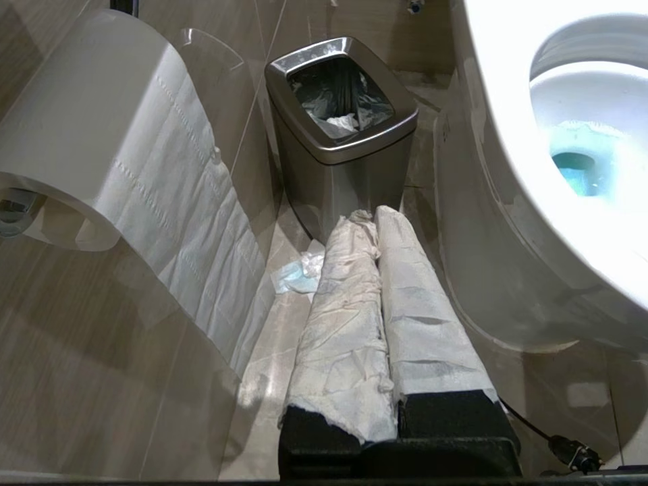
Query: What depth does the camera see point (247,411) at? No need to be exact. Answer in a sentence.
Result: The depth at point (247,411) is 72 cm.
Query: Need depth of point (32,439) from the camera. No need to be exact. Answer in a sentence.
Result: Relative to the camera, point (32,439) sits at a depth of 29 cm.
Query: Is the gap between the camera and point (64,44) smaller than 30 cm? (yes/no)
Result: yes
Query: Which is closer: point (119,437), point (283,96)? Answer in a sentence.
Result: Measured from the camera, the closer of point (119,437) and point (283,96) is point (119,437).
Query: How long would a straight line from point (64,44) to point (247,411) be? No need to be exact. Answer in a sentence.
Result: Going straight from point (64,44) to point (247,411) covers 62 cm.
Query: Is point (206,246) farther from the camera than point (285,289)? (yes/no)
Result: no
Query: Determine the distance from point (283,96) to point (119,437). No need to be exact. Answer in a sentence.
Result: A string stretched from point (283,96) to point (119,437) would measure 51 cm.
